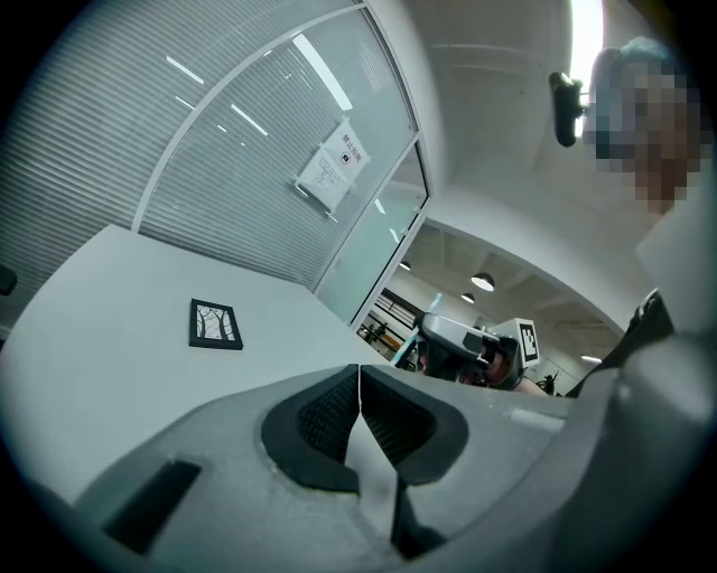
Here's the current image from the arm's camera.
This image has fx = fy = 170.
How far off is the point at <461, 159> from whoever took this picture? Approx. 1.99 meters.
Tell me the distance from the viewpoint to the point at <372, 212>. Approx. 1.43 meters.
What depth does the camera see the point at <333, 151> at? Approx. 0.77 meters.
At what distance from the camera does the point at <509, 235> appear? Approx. 1.59 meters.
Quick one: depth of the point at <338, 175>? Approx. 0.88 meters.
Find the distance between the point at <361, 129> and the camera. Approx. 0.81 meters.
